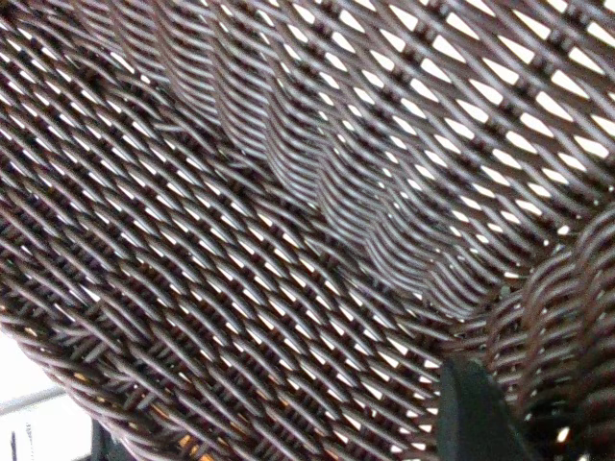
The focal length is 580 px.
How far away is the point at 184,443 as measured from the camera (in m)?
0.181

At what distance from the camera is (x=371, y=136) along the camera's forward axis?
17.4 centimetres
